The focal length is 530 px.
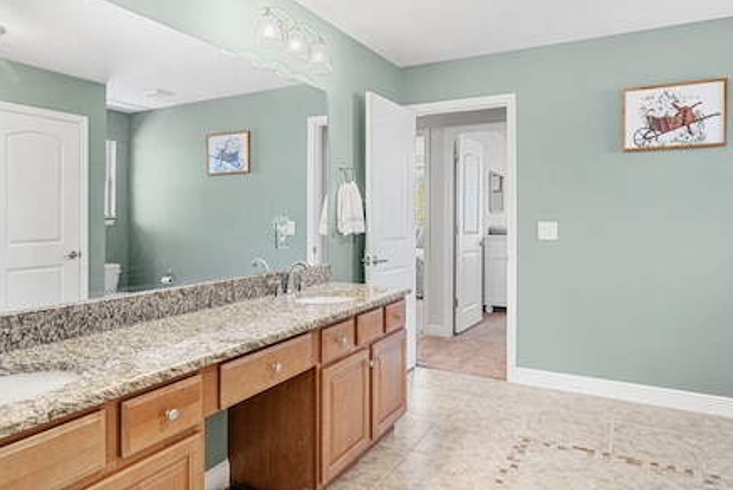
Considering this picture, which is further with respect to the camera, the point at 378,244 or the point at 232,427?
the point at 378,244

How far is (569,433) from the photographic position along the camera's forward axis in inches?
116

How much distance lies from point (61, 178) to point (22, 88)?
1.01ft

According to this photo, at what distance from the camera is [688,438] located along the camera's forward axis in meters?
2.89

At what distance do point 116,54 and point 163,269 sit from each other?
854 millimetres

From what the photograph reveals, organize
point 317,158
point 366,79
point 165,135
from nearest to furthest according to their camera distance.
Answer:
1. point 165,135
2. point 317,158
3. point 366,79

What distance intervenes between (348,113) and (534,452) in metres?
2.21

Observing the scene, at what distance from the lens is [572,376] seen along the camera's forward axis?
11.9 ft

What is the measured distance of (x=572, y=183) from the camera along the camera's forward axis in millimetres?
3558

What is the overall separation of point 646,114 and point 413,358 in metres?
2.32

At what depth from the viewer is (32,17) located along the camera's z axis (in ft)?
5.48

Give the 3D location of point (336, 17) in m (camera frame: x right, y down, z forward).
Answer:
(-0.18, -1.37, 3.13)

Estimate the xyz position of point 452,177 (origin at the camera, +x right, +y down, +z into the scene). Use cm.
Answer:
(81, -65, 500)

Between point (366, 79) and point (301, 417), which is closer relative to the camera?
point (301, 417)

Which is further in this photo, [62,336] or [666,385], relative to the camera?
[666,385]

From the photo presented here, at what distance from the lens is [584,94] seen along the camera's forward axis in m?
3.48

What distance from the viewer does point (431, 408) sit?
3.32 m

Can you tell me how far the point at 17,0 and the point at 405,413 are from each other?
257cm

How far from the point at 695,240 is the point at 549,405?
1.33 m

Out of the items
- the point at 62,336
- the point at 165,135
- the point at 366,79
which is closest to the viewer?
the point at 62,336

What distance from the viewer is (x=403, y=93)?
4.16 meters

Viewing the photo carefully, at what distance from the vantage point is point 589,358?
3.57 metres

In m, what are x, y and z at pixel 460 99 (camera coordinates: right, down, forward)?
(0.70, -1.08, 3.91)
